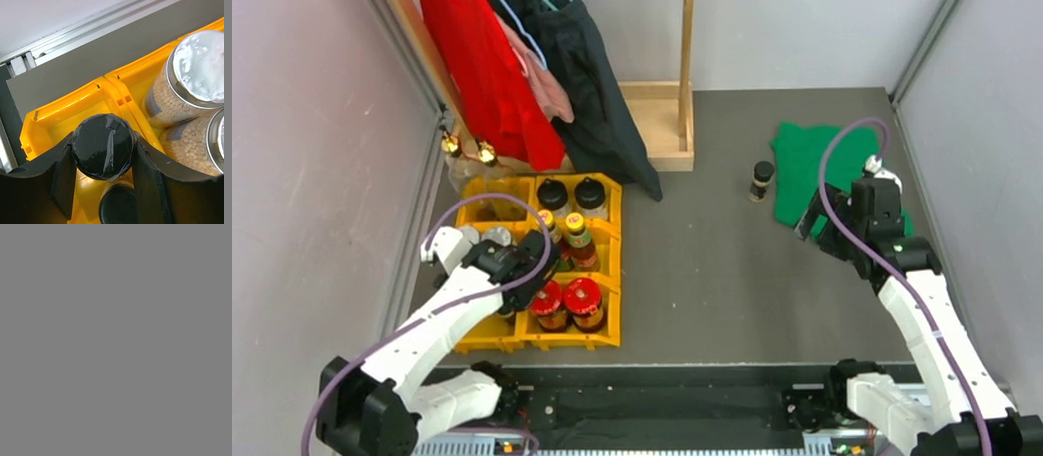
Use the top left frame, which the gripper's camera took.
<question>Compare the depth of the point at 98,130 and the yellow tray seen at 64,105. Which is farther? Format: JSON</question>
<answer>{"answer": "yellow tray seen at 64,105"}</answer>
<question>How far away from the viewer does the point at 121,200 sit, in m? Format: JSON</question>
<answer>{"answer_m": 0.154}</answer>
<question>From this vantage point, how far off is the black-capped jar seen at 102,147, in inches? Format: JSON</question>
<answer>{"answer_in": 4.2}</answer>
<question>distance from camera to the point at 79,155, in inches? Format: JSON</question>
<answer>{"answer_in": 4.2}</answer>
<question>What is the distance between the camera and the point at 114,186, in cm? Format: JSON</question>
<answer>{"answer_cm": 16.3}</answer>
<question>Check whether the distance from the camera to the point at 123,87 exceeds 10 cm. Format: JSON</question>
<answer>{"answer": true}</answer>
